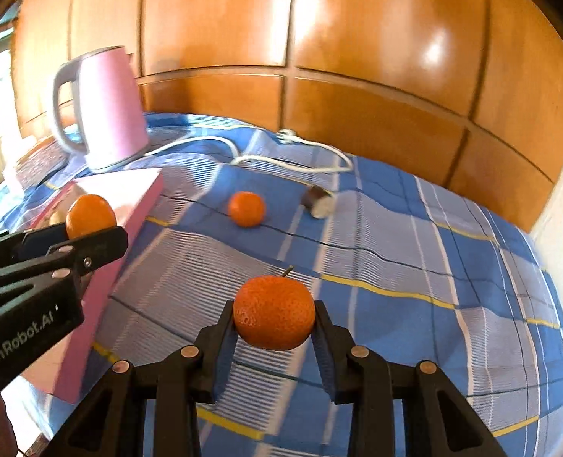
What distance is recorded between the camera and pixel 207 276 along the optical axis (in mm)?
206

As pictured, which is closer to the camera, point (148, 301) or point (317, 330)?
point (317, 330)

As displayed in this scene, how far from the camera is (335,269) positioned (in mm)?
231

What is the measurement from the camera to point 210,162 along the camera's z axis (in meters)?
0.34

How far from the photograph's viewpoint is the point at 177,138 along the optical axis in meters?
0.46

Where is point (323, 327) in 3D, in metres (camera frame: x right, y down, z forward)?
(0.018, 0.041, 0.091)

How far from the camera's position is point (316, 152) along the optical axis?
41.1cm

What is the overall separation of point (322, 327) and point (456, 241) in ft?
1.05

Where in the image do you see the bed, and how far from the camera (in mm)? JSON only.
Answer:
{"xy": [412, 267], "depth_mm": 243}

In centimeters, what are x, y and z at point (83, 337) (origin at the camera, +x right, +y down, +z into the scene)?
(-15.3, 8.1, 11.7)

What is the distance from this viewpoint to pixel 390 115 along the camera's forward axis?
1.287 ft

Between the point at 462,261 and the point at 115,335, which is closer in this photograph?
the point at 115,335

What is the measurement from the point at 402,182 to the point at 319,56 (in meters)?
0.28

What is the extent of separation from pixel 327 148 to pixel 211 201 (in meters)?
0.24

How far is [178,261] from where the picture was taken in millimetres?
214

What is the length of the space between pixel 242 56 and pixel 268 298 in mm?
486

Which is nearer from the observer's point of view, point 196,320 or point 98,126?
point 196,320

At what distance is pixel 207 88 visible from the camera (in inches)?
17.33
